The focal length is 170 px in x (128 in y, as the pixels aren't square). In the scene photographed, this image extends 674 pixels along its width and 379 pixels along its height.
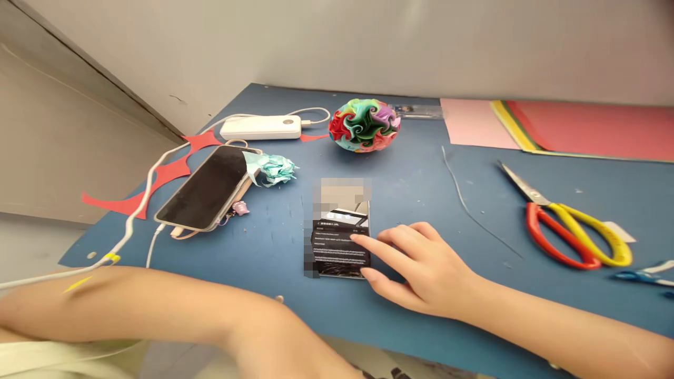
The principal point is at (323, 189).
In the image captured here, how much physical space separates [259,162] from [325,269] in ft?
0.657

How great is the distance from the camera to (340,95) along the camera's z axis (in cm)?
44.0

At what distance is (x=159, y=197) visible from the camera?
0.268m

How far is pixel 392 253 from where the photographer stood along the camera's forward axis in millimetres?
157

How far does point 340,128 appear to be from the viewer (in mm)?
241

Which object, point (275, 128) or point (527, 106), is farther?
point (527, 106)

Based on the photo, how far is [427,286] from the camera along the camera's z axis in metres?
0.139

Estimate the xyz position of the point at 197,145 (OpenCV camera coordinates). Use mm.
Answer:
(-243, -114, 322)

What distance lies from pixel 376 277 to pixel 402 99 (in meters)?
0.497

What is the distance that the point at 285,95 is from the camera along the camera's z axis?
1.423 feet

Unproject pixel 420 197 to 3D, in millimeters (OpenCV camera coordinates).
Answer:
(147, 16, 251)

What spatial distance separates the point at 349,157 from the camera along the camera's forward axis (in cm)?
30.3

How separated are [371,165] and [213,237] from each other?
0.277 meters

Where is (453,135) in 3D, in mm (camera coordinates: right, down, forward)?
(255, -142, 328)

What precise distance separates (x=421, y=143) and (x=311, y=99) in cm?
30.5

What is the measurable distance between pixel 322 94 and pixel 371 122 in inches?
12.31

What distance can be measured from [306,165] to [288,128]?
10.9cm

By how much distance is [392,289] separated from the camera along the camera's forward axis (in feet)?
0.485

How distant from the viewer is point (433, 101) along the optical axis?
1.328 feet
